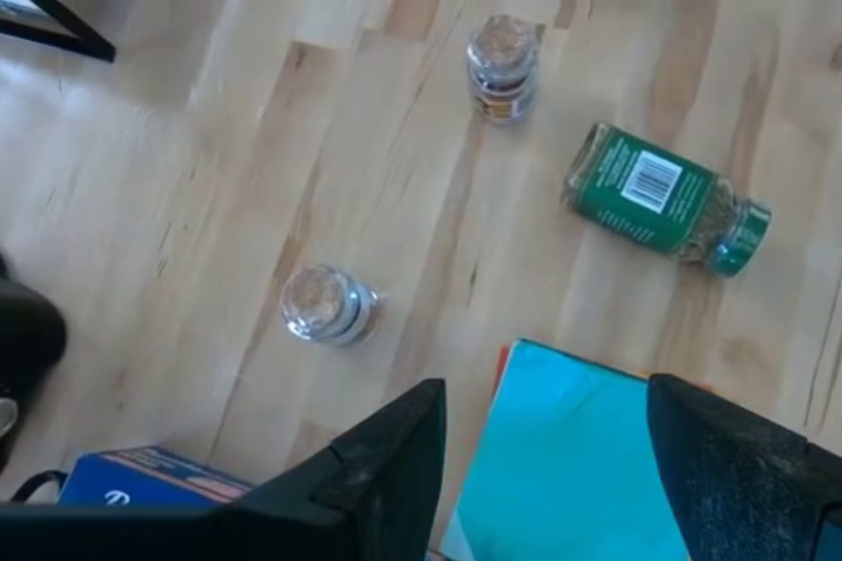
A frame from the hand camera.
To get my fingers lined up with the teal sheet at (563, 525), which way and how far do I move sideways?
Answer:
Estimate: 2.9 cm to the right.
To get my fingers lined up with the green-lidded spice jar at (641, 190), which way and how far do I move sideways?
Answer:
Estimate: 7.0 cm to the right.
in gripper-cam coordinates, is the green-lidded spice jar at (641, 190) an up move or a down move?
Answer:
Up, in the camera frame.
How far must I push the gripper forward so the fingertips line up with the green-lidded spice jar at (641, 190)?
Answer:
Around 19.6 cm to go.
Along the approach direction, how far is the teal sheet past the fingertips?
Answer:
13.6 cm forward.
